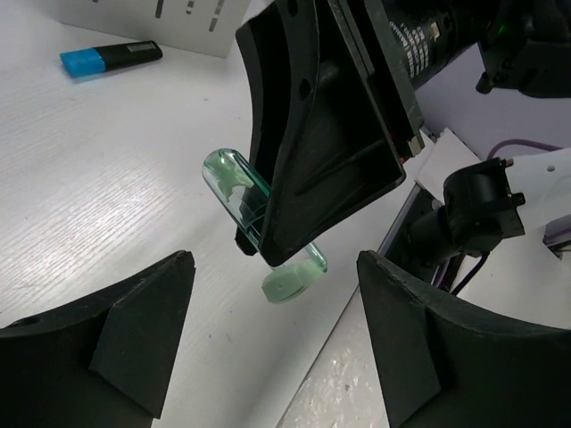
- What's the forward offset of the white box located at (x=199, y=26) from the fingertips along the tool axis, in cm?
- 35 cm.
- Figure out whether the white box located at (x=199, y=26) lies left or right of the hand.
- Left.
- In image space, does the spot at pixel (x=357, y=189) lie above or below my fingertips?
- Above.
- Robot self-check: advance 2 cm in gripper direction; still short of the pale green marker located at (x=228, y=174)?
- Yes.
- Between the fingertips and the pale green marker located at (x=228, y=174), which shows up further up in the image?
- The pale green marker located at (x=228, y=174).
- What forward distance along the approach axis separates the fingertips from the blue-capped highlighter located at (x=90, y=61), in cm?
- 26 cm.
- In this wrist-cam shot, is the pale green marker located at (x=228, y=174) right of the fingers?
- No.
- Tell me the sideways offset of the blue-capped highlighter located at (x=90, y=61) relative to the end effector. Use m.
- Left: 0.19 m.
